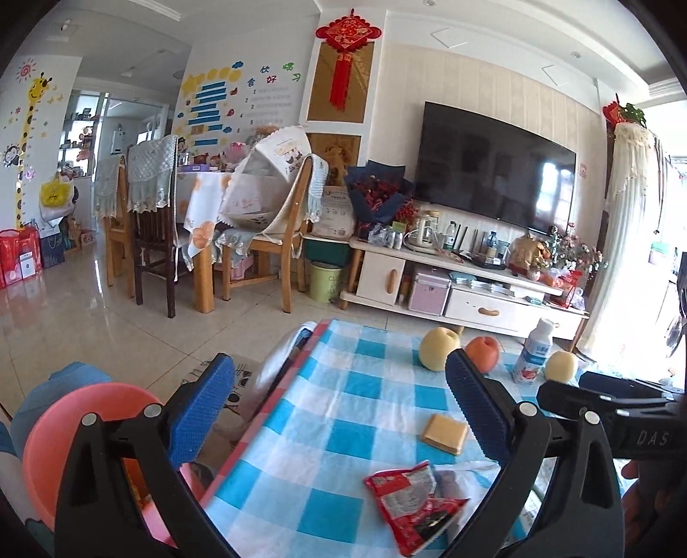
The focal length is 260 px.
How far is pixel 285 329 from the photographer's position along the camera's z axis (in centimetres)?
136.4

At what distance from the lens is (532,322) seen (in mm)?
1377

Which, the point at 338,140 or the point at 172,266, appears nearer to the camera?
the point at 172,266

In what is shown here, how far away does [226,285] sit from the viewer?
60.54 inches

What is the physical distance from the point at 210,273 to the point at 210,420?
142.8cm

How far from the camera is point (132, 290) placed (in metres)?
1.326

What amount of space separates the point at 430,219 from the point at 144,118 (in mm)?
5351

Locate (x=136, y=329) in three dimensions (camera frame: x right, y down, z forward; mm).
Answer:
(-1069, 258, 1068)

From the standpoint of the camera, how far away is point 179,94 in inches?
72.49

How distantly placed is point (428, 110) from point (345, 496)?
1.902 meters

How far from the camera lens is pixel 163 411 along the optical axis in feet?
0.204

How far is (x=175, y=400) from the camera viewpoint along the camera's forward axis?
70 millimetres

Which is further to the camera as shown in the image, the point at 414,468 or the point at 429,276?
the point at 429,276

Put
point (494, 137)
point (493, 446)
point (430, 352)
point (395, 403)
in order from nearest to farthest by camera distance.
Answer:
point (493, 446) < point (395, 403) < point (430, 352) < point (494, 137)

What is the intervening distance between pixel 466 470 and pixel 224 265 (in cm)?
155.3

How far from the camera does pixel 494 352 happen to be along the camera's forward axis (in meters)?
0.427

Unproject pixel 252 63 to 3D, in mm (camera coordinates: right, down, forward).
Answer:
(-759, -1894, 1617)

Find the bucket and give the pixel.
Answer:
(65, 429)
